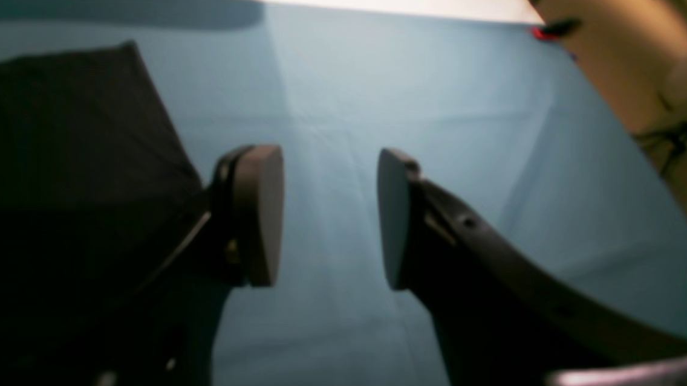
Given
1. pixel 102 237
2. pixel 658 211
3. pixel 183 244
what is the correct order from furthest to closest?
1. pixel 658 211
2. pixel 102 237
3. pixel 183 244

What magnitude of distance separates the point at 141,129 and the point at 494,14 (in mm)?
749

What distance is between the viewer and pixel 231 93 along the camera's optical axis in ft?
1.33

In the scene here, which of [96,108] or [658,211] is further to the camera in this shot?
[658,211]

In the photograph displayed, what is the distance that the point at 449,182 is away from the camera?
1.478 ft

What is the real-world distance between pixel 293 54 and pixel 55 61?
0.28 metres

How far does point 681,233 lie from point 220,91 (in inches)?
29.80

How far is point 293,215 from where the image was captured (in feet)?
1.16

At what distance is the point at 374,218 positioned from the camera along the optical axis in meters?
0.38

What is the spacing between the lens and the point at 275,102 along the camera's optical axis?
41.9cm

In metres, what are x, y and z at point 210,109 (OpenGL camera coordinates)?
(-0.157, 0.099, -0.384)

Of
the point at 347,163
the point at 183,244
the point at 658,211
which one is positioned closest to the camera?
the point at 183,244

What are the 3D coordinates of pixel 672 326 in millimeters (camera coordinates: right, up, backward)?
(443, -180, -463)

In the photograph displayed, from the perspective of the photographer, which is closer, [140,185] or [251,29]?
[140,185]

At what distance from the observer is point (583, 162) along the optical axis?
572 millimetres

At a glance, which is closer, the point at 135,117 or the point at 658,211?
the point at 135,117

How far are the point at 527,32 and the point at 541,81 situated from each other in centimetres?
16.4

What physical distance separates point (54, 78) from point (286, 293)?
0.34 m

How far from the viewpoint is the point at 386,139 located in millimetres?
450

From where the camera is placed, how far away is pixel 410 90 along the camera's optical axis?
1.693 feet

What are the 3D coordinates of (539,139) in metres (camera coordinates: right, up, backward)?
(0.326, 0.090, -0.566)

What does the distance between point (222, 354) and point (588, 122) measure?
725 mm

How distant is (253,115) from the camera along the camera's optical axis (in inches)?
15.69
